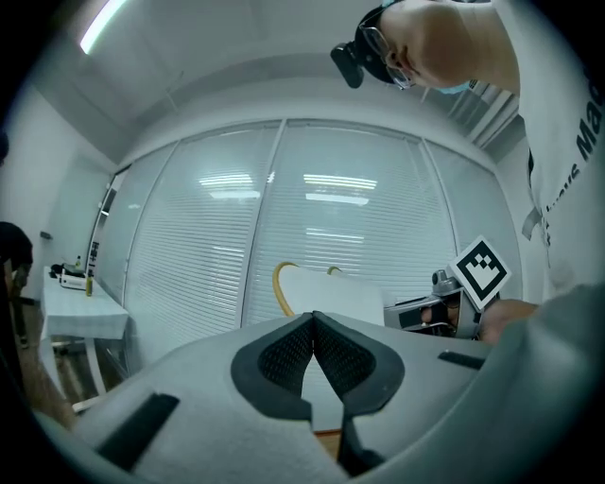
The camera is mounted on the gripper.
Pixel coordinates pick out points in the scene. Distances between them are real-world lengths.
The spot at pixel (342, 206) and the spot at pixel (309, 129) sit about 65 cm from each other.
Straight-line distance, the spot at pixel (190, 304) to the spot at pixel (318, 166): 98 cm.
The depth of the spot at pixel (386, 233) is 62 cm.
